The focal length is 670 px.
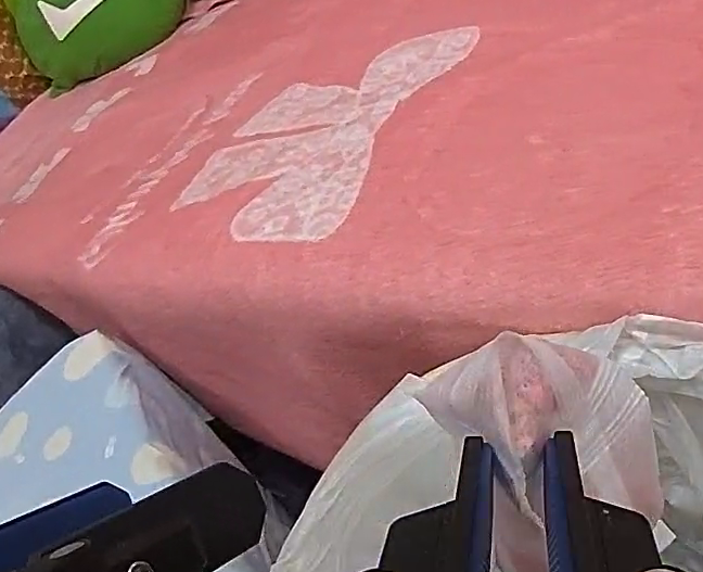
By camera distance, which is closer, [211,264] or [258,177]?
[211,264]

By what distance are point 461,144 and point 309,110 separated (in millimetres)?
204

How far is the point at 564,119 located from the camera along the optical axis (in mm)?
409

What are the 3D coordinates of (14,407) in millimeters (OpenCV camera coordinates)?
(-335, 112, 592)

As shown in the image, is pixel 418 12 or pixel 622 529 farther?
pixel 418 12

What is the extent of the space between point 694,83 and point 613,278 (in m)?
0.167

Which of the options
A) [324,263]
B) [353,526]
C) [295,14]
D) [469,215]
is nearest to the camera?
[353,526]

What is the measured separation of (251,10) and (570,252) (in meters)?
0.859

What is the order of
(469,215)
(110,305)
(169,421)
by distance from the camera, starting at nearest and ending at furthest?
(469,215), (169,421), (110,305)

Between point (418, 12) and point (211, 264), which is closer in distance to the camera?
point (211, 264)

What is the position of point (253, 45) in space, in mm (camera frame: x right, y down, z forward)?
(-142, -315, 852)

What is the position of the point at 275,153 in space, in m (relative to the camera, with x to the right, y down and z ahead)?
(-0.067, -0.110, 0.562)

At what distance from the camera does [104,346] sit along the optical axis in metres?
0.589

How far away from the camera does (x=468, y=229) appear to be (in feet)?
1.242

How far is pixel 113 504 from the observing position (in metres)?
0.197

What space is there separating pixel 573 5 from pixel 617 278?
326 mm

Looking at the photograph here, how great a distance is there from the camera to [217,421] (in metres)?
0.652

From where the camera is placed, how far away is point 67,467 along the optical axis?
1.572 feet

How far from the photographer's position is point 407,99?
1.723 feet

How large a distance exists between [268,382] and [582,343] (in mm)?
287

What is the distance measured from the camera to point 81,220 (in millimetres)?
686

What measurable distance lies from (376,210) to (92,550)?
0.346 meters

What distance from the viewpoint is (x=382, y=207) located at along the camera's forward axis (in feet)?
1.416
